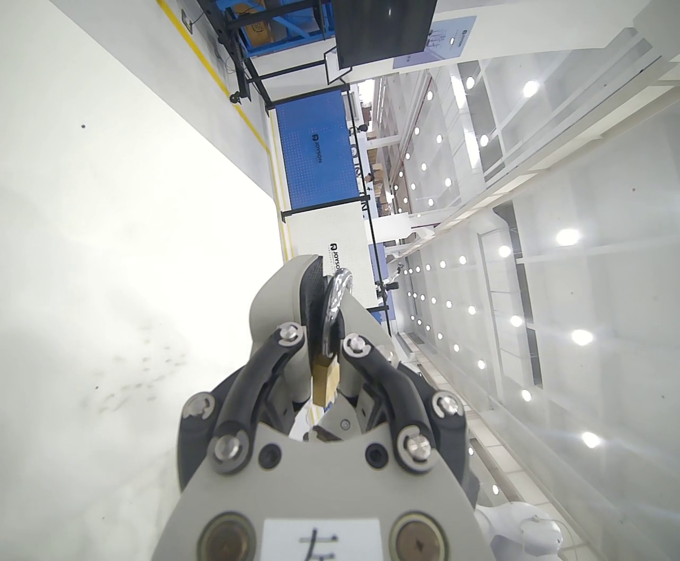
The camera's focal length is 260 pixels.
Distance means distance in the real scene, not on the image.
How far would I have to move to get from the spot at 443,306 to the spot at 168,98 in a straight line? A rough figure will do. Tell me briefly.
Answer:
Best guess: 10.5 m.
How far does the camera sit from the spot at 209,385? A rough figure will do. Tell me briefly.
Answer:
Maybe 0.3 m.
Please estimate how far the spot at 595,268 lies from the spot at 209,385. A rough figure will do. Tell me briefly.
Answer:
Around 7.8 m, point to point.
